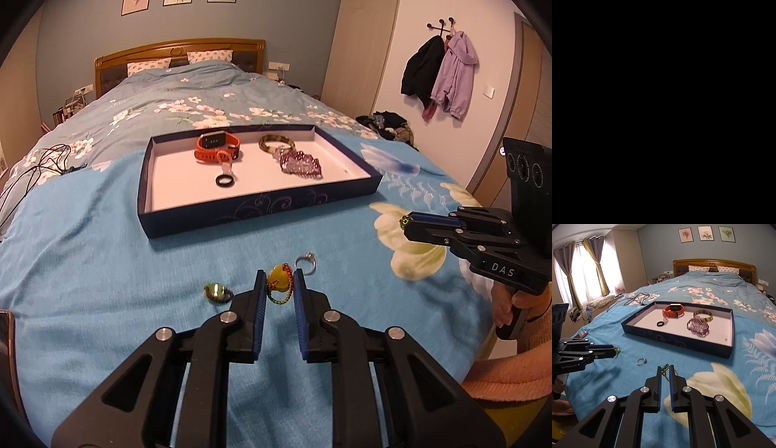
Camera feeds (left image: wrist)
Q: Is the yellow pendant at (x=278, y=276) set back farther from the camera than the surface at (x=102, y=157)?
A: no
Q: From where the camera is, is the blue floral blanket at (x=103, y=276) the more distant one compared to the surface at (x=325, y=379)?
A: yes
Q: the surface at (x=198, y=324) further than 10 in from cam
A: no
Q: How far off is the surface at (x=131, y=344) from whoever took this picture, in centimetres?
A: about 10.5 cm
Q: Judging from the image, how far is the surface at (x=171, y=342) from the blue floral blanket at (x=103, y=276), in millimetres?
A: about 137 mm
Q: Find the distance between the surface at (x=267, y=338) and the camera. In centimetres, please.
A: about 13.3 cm
